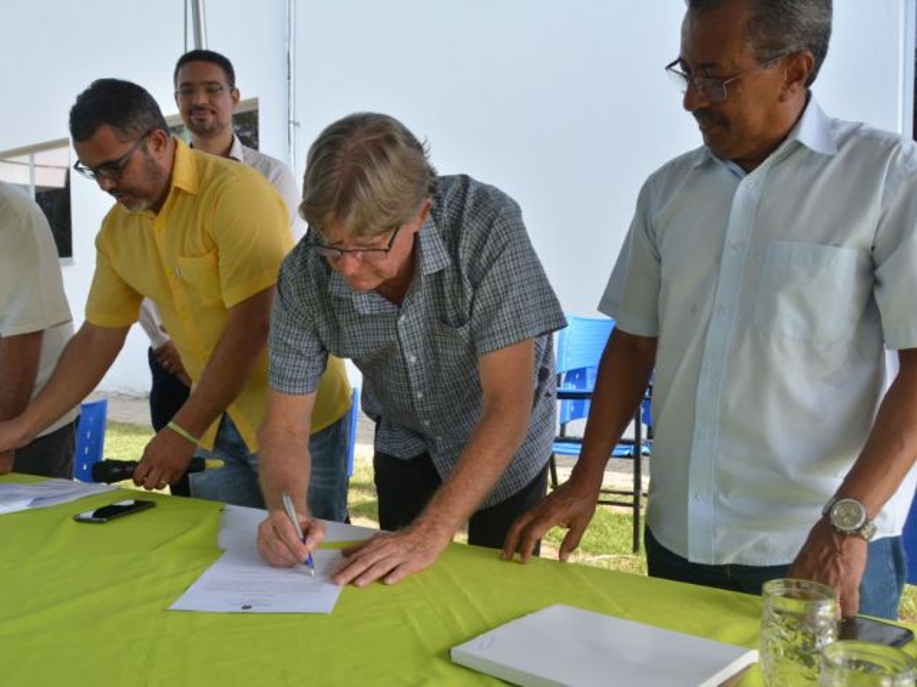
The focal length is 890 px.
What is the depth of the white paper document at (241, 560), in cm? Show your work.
Edge pixels: (171, 604), (333, 609)
Physical size across the line of sight ≈ 24.9 cm
Apparent size = √((333 - 171)² + (609 - 604)²) = 162 px
Distance = focal length × physical size / apparent size = 890 × 24.9 / 162 = 136.8 cm
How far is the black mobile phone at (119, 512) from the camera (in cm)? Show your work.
Edge pixels: (79, 522), (151, 500)
Physical size across the line of sight ≈ 15.3 cm
Apparent size = √((151 - 79)² + (522 - 500)²) = 75 px
Distance = focal length × physical size / apparent size = 890 × 15.3 / 75 = 181.6 cm
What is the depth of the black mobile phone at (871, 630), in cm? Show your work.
Edge pixels: (838, 626), (913, 636)
Physical size across the line of sight ≈ 9.4 cm
Apparent size = √((913 - 838)² + (636 - 626)²) = 76 px
Distance = focal length × physical size / apparent size = 890 × 9.4 / 76 = 110.1 cm
